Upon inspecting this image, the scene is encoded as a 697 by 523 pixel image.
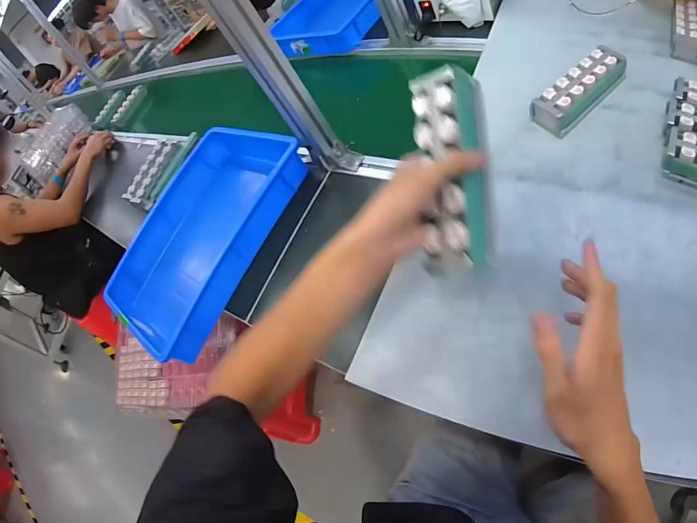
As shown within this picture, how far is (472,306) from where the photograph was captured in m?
0.461

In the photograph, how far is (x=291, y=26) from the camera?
955 mm

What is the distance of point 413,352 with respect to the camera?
0.467 m

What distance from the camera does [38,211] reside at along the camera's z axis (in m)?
0.966

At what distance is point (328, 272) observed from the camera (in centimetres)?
35.1

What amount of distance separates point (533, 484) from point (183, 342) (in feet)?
2.082

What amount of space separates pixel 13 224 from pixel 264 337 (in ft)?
3.833

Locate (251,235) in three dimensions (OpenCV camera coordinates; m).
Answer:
(-0.159, -0.041, 0.651)

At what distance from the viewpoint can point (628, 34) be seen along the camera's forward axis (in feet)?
1.737

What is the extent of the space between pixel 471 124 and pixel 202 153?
65.5cm

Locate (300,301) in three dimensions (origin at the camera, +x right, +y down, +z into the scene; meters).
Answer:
(-0.042, 0.036, 0.354)

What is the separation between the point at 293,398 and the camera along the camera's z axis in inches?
45.17

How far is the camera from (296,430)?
121.7cm

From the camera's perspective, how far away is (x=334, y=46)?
2.873 feet

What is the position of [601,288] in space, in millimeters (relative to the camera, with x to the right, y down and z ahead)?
(190, 24, 263)
